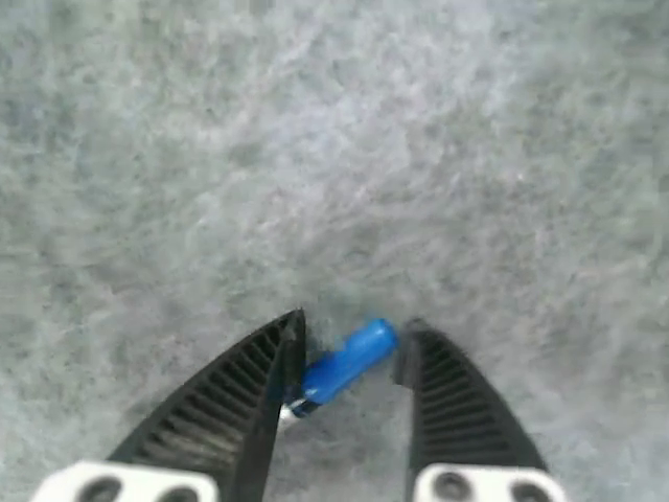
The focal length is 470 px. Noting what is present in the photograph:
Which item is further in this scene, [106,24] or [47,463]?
[47,463]

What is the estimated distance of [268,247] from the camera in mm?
118

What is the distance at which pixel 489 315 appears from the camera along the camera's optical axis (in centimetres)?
11.6

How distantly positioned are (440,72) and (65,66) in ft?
0.288

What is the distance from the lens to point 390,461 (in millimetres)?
131

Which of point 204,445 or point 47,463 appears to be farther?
point 47,463

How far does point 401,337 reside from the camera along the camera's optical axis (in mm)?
121

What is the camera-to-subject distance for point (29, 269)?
127mm

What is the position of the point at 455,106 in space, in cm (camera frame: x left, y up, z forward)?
(-2.5, 3.2, 10.5)

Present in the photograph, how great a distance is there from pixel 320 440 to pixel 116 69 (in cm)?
10.8

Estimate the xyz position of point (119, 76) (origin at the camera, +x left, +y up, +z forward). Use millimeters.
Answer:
(53, 41, 111)

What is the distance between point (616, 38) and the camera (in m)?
0.097

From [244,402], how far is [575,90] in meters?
0.096

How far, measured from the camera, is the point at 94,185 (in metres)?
0.119

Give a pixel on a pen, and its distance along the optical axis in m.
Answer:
(340, 370), 0.123 m

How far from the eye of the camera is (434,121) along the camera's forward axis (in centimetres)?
10.6

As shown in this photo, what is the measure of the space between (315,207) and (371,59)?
0.118 ft
